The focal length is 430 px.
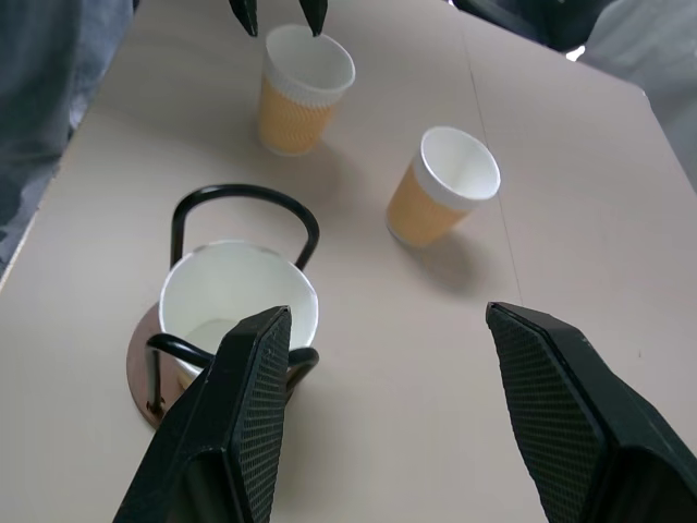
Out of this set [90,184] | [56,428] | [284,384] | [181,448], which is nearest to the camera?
[181,448]

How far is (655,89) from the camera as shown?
798 millimetres

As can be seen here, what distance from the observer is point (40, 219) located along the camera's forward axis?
0.278 m

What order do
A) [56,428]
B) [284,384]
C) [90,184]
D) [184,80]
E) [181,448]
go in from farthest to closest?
[184,80] → [90,184] → [56,428] → [284,384] → [181,448]

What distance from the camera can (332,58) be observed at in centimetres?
34.7

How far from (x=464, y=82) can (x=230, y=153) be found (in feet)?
1.183

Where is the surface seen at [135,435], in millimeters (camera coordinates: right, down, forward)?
(-117, 96, 240)

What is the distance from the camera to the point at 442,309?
1.217ft

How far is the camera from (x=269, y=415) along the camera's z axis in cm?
7.8

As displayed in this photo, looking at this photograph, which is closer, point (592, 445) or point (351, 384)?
point (592, 445)

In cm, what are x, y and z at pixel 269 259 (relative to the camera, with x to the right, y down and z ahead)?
(-3.8, -0.2, 21.8)

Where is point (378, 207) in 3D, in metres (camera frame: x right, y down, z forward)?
(0.032, -0.052, 0.398)

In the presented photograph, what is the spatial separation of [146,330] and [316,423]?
4.84 inches

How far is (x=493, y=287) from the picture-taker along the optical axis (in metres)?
0.408

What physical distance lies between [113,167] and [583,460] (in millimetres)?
341

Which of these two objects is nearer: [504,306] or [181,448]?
[181,448]

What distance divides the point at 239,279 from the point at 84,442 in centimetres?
12.3

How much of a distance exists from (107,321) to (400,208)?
0.234m

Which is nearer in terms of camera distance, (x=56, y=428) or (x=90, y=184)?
(x=56, y=428)

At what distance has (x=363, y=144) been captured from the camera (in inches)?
16.94

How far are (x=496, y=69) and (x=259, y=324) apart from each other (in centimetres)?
65.8

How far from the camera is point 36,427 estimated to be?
0.742 feet

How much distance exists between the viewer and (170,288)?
0.638 ft
